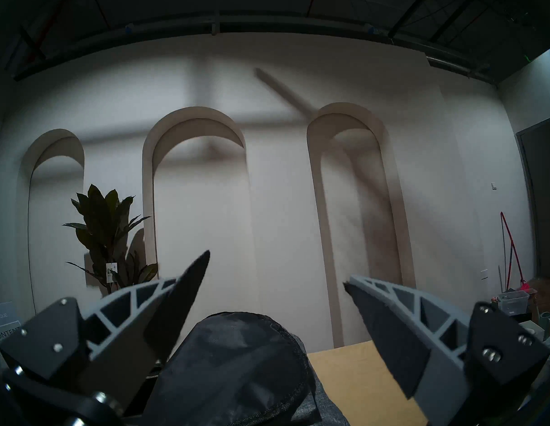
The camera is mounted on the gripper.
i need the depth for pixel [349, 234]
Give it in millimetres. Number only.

1889

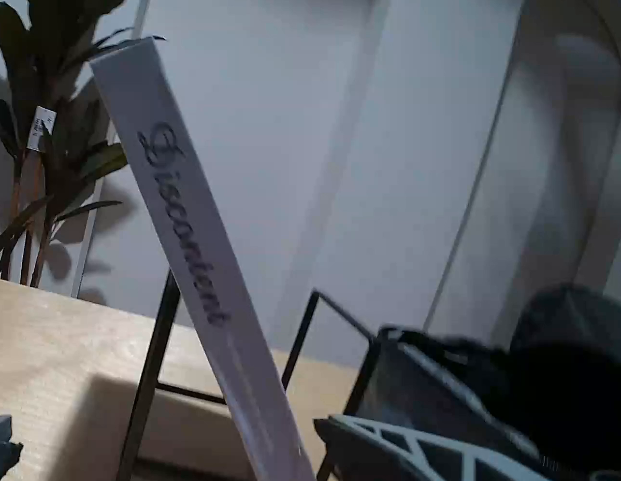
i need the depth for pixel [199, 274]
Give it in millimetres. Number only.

213

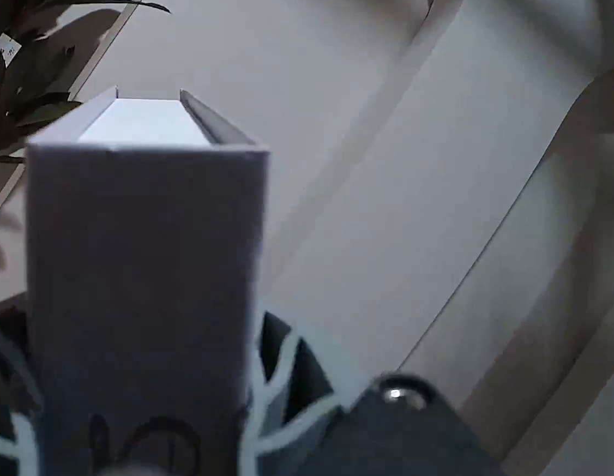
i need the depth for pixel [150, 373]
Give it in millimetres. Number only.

82

